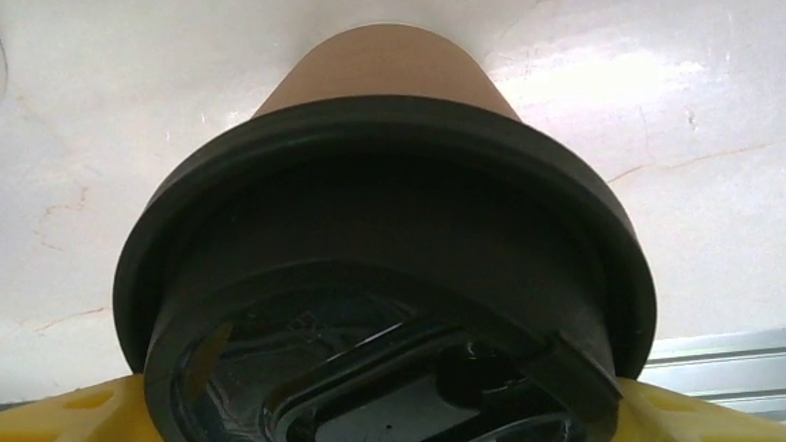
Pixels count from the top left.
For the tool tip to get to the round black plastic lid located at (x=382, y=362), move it 0 centimeters right, 2 centimeters up and 1 centimeter back.
